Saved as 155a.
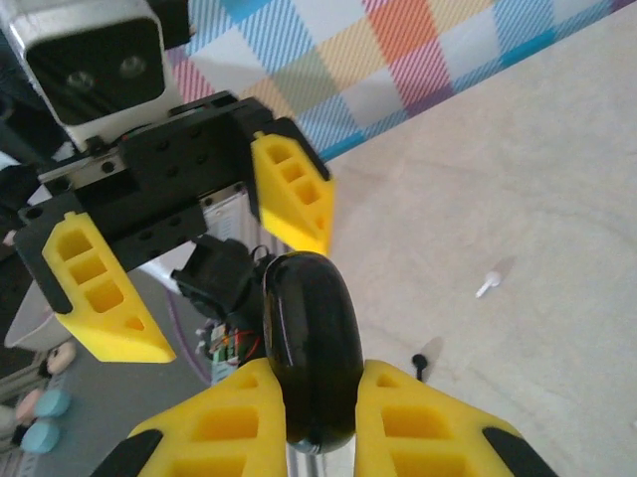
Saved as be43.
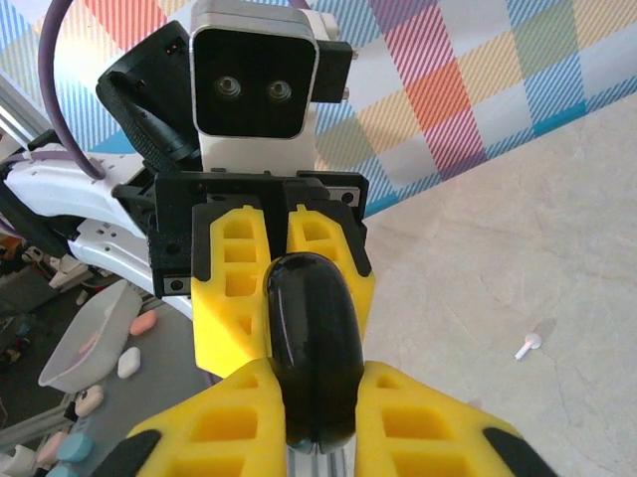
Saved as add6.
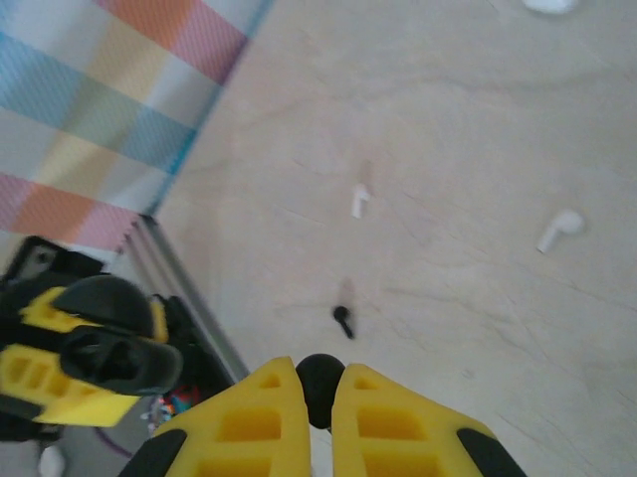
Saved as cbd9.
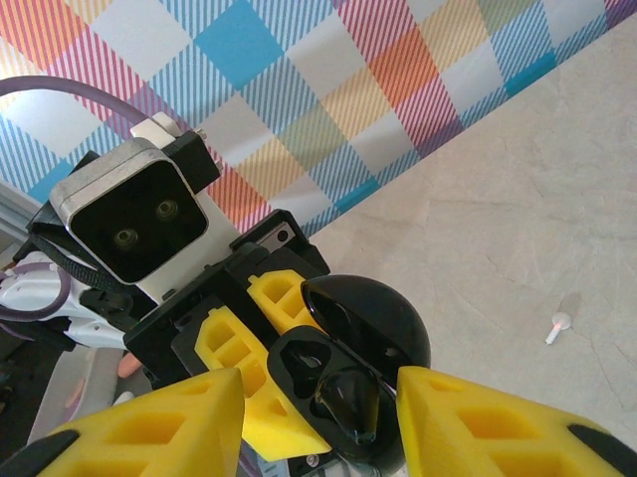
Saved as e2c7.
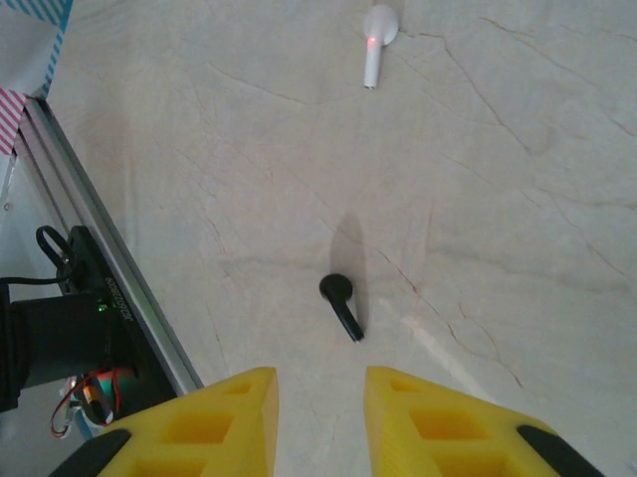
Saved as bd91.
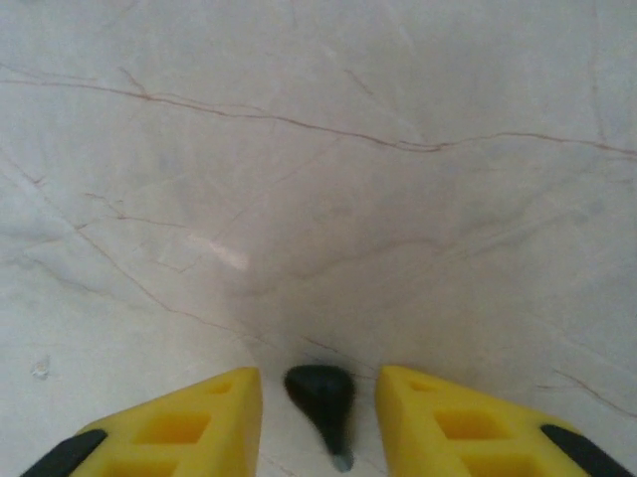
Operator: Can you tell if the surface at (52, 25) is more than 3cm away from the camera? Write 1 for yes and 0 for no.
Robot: 1
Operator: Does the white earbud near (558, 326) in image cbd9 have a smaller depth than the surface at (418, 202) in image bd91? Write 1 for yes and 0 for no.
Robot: 0
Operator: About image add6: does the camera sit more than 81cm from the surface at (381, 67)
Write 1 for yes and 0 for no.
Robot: 0
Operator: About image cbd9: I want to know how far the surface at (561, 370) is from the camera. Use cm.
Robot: 34.9cm
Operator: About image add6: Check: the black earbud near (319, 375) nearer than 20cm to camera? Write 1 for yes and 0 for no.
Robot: 1
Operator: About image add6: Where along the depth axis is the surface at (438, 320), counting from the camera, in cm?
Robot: 30.5cm
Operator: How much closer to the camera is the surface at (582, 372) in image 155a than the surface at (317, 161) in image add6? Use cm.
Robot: 10.0cm
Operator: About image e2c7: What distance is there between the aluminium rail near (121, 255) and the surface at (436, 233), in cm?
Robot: 25.8cm
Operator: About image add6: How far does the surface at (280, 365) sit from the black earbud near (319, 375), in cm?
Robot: 1.0cm
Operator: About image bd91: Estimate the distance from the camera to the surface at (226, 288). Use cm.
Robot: 9.3cm
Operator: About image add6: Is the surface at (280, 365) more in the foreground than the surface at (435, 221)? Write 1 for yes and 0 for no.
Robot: 1
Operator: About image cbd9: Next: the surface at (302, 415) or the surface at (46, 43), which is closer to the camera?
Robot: the surface at (302, 415)
